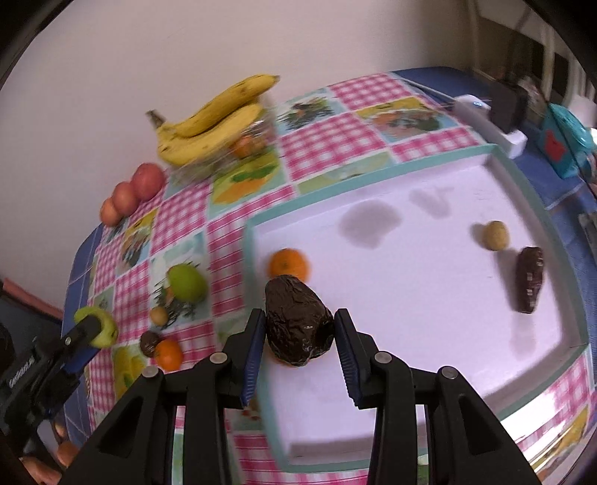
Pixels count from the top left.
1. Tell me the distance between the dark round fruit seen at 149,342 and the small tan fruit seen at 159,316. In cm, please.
4 cm.
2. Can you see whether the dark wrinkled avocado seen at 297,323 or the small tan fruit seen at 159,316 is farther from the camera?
The small tan fruit.
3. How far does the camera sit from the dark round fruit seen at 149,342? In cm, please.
21 cm.
